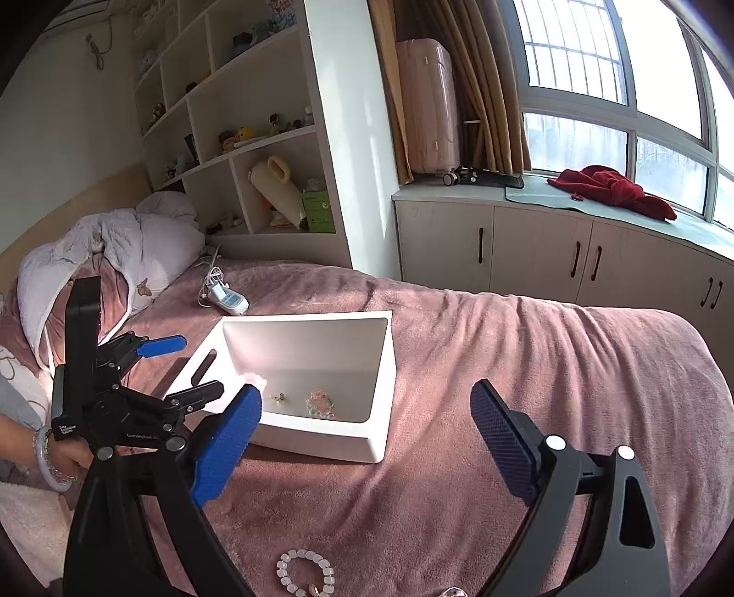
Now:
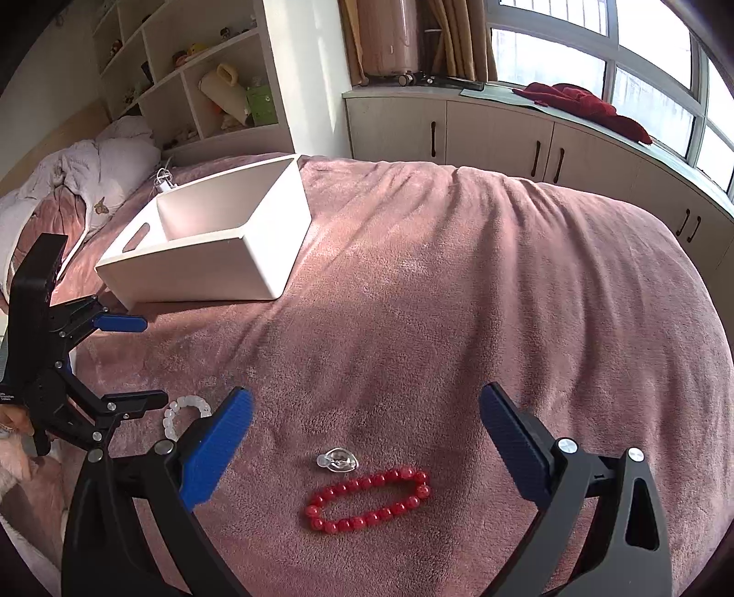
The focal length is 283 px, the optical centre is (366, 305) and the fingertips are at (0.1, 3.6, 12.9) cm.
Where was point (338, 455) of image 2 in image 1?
[452, 591]
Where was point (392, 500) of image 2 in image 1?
out of view
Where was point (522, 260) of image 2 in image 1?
[586, 417]
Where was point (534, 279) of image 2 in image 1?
[596, 437]
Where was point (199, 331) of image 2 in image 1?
[302, 490]
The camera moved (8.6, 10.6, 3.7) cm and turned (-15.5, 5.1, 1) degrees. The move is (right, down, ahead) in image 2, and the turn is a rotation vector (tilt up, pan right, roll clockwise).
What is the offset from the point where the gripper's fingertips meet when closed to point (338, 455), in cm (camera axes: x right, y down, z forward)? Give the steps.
Same point in image 1: (452, 591)
Lens distortion: too large to triangulate
Depth by eye ≈ 18.0 cm
Right of the camera ≈ -2.0 cm
Down from the camera ≈ 10.6 cm
From the fingertips = (right, down, depth) − fingertips = (-2.0, 10.6, 18.0) − (0.1, 3.6, 12.9) = (-2.1, 7.0, 5.1) cm
Would the fingertips close on that exact spot? no
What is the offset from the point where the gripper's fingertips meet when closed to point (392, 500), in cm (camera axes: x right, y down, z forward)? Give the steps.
Same point in image 1: out of view, so can't triangulate
Depth by eye ≈ 15.5 cm
Right of the camera ≈ 1.7 cm
Down from the camera ≈ 13.0 cm
From the fingertips = (right, down, depth) − fingertips = (1.7, 13.0, 15.5) − (0.1, 3.6, 12.9) = (1.6, 9.4, 2.6) cm
Would the fingertips close on that exact spot? no
